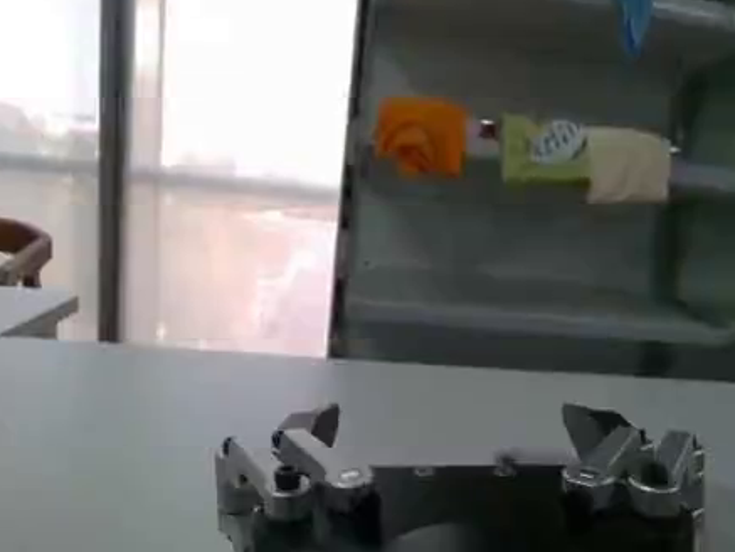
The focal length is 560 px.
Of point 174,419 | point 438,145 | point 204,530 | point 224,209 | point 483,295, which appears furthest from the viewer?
point 224,209

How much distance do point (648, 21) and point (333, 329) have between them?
2.978ft

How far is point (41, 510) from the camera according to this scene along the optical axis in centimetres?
33.8

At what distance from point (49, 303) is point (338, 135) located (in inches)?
41.91

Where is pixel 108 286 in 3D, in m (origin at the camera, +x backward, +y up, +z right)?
(-1.760, -0.034, -0.779)

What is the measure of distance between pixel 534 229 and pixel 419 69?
0.535m

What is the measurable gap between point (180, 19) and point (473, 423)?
1562 mm

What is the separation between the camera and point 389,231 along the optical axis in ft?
4.970

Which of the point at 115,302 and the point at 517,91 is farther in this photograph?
the point at 115,302

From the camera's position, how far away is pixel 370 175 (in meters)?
1.486

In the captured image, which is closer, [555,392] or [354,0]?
[555,392]

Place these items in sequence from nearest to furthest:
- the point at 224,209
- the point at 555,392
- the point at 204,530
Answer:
1. the point at 204,530
2. the point at 555,392
3. the point at 224,209

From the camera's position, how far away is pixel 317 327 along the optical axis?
5.760ft

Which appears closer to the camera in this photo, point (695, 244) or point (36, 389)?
point (36, 389)

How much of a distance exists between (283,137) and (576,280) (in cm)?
95.4

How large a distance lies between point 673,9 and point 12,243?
174.5 centimetres

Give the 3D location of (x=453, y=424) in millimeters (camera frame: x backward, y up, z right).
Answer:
(-486, -132, 77)

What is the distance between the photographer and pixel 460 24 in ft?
4.641

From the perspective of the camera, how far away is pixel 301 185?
1.691 meters

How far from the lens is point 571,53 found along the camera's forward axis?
1.468m

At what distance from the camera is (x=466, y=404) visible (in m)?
0.534

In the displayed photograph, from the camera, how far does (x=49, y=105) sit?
169.5cm

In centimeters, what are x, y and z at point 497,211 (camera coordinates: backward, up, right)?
(-151.2, 17.9, 36.1)
